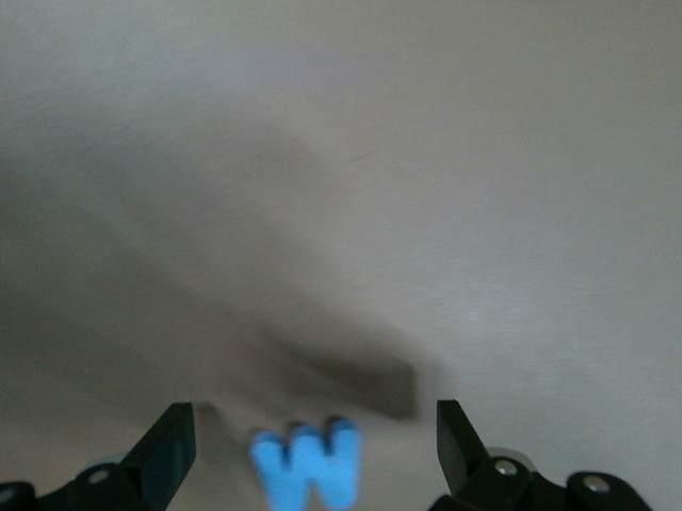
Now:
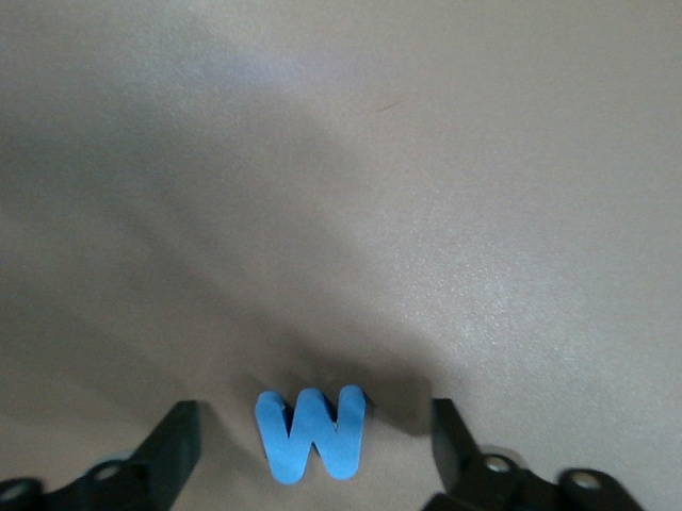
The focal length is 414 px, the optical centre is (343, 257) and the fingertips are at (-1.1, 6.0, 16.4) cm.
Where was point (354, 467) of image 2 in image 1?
[353, 497]
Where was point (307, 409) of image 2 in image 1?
[301, 447]
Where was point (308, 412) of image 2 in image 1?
[302, 450]
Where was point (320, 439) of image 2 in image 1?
[316, 474]
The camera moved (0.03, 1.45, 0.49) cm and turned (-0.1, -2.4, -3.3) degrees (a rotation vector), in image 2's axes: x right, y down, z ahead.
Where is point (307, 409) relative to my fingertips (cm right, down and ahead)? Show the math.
In image 1: (301, 447)
Lens distortion: small
Corrected for the turn = (301, 447) rotated by (0.1, 2.4, 3.3) degrees = (308, 443)
Disparity in y = 443 - 409 = 34 px
Pixels from centre = 443 - 257 = 186 px
Depth = (focal length * move down - pixels from centre * move ahead) / disparity = (414 * 1.45 - 186 * 0.49) / 34 = (600.3 - 91.14) / 34 = 509.16 / 34 = 15.0 cm
Right of the camera = (x - centre x) * depth / focal length = (307 - 343) * 15.0 / 414 = -1.3 cm
Down from the camera = (y - centre y) * depth / focal length = (409 - 257) * 15.0 / 414 = 5.5 cm
Offset = (right, down, depth) - fingertips = (-1.3, 5.5, 15.0) - (-1.1, 6.0, 16.4) = (-0.2, -0.5, -1.4) cm
Would closing now pinch that exact spot? yes
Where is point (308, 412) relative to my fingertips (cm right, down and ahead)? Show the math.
In image 1: (302, 450)
Lens distortion: small
Corrected for the turn = (302, 450) rotated by (0.1, 2.4, 3.3) degrees = (309, 446)
Disparity in y = 446 - 412 = 34 px
Pixels from centre = 446 - 257 = 189 px
Depth = (focal length * move down - pixels from centre * move ahead) / disparity = (414 * 1.45 - 189 * 0.49) / 34 = (600.3 - 92.61) / 34 = 507.69 / 34 = 14.9 cm
Right of the camera = (x - centre x) * depth / focal length = (308 - 343) * 14.9 / 414 = -1.3 cm
Down from the camera = (y - centre y) * depth / focal length = (412 - 257) * 14.9 / 414 = 5.6 cm
Offset = (right, down, depth) - fingertips = (-1.3, 5.6, 14.9) - (-1.1, 6.0, 16.4) = (-0.2, -0.4, -1.5) cm
Would closing now pinch that exact spot? yes
